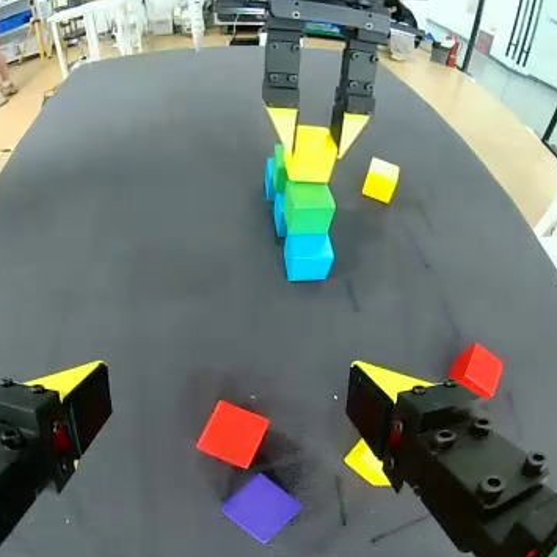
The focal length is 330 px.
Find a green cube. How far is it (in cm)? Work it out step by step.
Pixel: (309, 200)
Edges: (310, 184), (310, 234)
Apparent size = 234 - 184 = 50 px
Physical size ≈ 3.6 cm
Distance from the camera = focal length * physical size / apparent size = 330 * 3.6 / 50 = 23.8 cm
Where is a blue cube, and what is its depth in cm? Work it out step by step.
Pixel: (309, 254)
Edges: (307, 234), (310, 280)
Apparent size = sqrt((310 - 307)^2 + (280 - 234)^2) = 46 px
Physical size ≈ 3.5 cm
Distance from the camera = focal length * physical size / apparent size = 330 * 3.5 / 46 = 25.1 cm
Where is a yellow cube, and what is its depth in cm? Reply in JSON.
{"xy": [382, 176], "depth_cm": 29.9}
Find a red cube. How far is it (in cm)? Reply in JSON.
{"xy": [232, 435], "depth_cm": 15.7}
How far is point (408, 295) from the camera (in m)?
0.246
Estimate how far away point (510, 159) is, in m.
1.832
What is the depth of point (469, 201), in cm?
32.5
